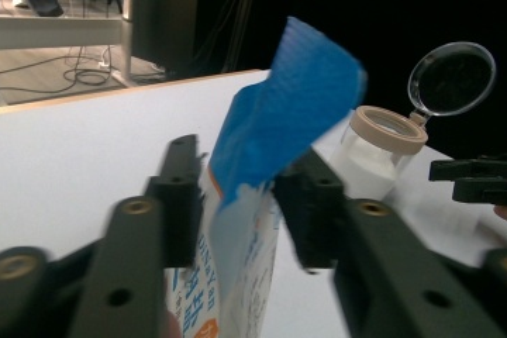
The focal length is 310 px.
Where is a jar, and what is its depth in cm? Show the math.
Position in the image: (383, 138)
Edges: (343, 139), (401, 169)
Span in pixels = √((401 − 343)² + (169 − 139)²) = 65 px
Physical span ≈ 7.0 cm
Distance = focal length × physical span / span in pixels = 310 × 7.0 / 65 = 33.4 cm
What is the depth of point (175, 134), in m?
0.40
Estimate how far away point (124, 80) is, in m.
2.05
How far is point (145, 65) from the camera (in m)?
2.32
